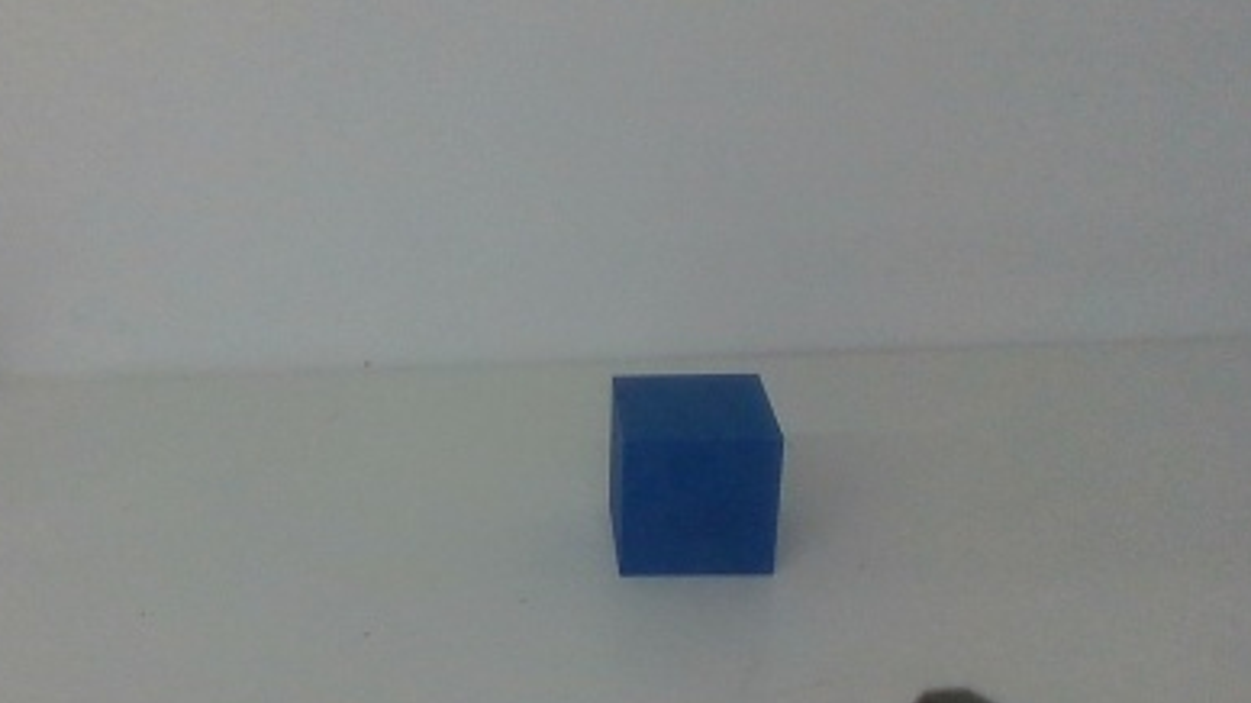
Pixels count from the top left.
[INFO] viewer distance to the blue cube: 470 millimeters
[INFO] the blue cube width estimate: 53 millimeters
